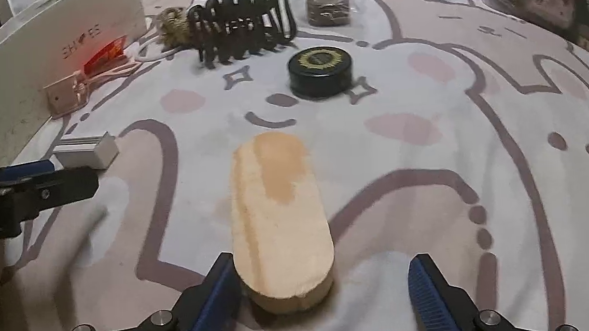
Query: Confirm or deny: the oval wooden block @ <281, 238> is wider than 70 millimetres. Yes or no?
Result: no
Query: Taking depth into account, what's the distance between the oval wooden block @ <281, 238> and the dark tape roll @ <327, 9>? Roughly is fine. Don't use digits.
Result: two hundred fifty-eight millimetres
